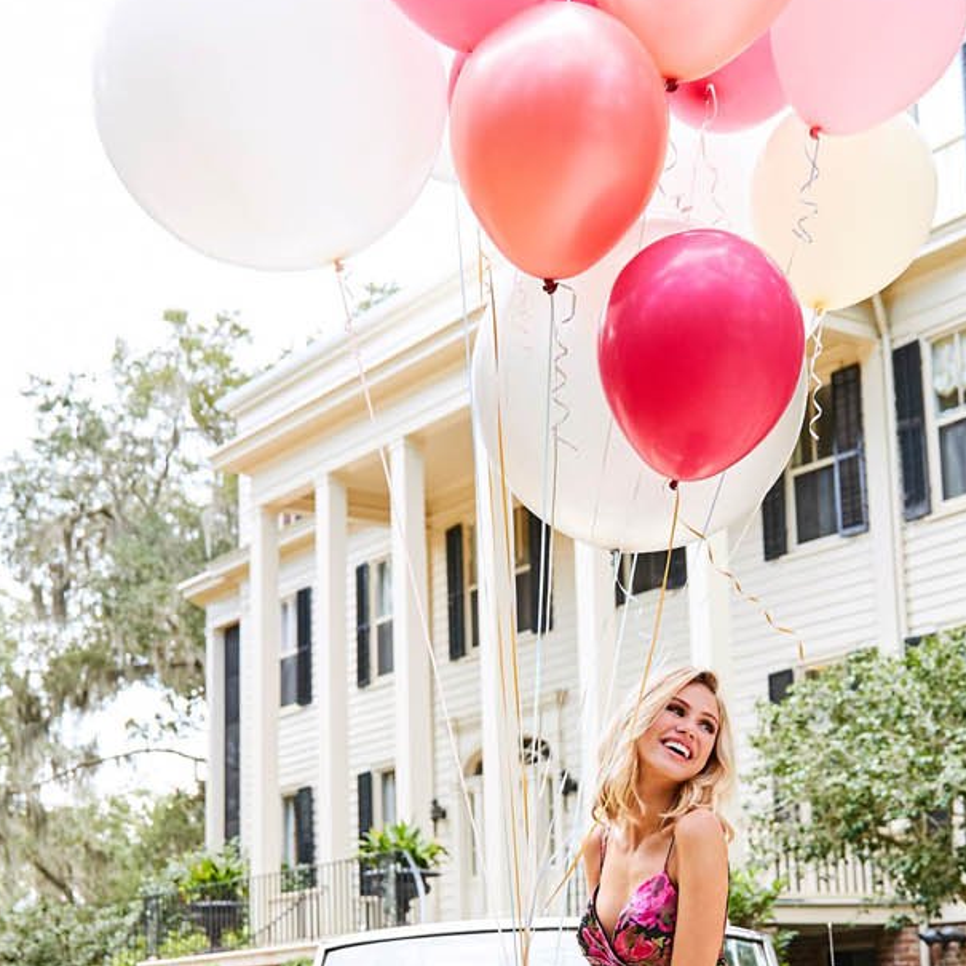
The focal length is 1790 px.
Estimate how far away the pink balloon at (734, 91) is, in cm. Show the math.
Endpoints: (673, 119), (774, 61)
Actual size ~ 28.3 cm
Size in the image = sqrt((774 - 673)**2 + (119 - 61)**2) = 116 px
Depth = focal length * actual size / size in the image = 1790 * 28.3 / 116 = 436.7 cm
